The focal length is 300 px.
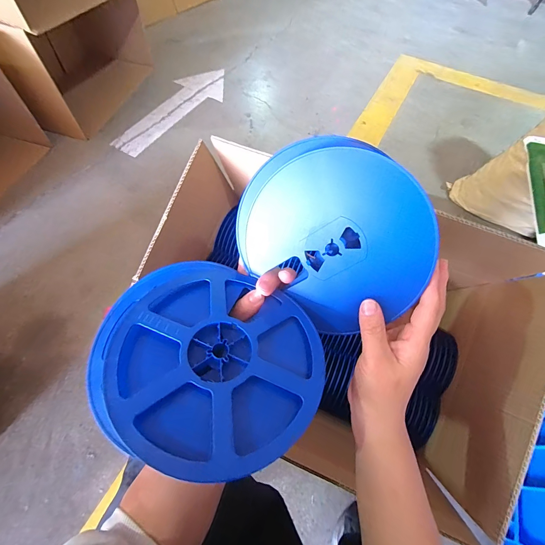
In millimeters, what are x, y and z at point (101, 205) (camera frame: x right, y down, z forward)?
(-639, -249, 1113)

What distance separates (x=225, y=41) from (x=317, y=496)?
2269 millimetres

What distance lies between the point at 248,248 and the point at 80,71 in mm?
2079

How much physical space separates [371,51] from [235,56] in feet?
3.02

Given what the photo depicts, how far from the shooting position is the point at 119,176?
3.911 feet

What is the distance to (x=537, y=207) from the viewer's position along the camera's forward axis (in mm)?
703

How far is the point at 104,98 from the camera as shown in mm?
1474

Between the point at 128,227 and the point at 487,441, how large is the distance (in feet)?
3.80

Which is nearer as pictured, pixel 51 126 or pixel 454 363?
pixel 454 363

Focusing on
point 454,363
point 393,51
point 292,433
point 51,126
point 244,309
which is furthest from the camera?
point 393,51

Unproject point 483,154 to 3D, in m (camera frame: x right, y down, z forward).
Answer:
(0.988, -0.554, 1.393)

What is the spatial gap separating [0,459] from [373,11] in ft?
10.05

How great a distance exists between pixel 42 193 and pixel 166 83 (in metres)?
0.86

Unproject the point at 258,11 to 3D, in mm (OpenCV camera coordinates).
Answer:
(-98, -1774, 2024)

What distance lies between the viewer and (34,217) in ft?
3.62

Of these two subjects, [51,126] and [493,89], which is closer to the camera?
[51,126]

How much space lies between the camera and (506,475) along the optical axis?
0.43m

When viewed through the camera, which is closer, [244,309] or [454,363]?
[244,309]

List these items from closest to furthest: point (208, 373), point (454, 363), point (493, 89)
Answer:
point (208, 373)
point (454, 363)
point (493, 89)

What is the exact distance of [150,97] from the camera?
4.965ft

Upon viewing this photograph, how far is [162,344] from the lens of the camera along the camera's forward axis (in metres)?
0.25

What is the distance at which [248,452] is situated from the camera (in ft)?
0.67

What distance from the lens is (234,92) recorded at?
1539mm
